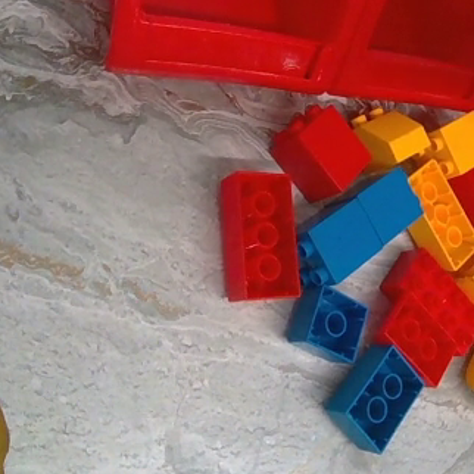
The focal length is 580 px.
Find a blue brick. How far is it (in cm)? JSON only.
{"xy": [380, 389], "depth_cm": 30.8}
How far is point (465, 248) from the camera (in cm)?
35.9
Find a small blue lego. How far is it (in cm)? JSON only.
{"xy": [389, 200], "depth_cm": 32.2}
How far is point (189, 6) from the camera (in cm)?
31.4
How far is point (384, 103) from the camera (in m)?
0.374
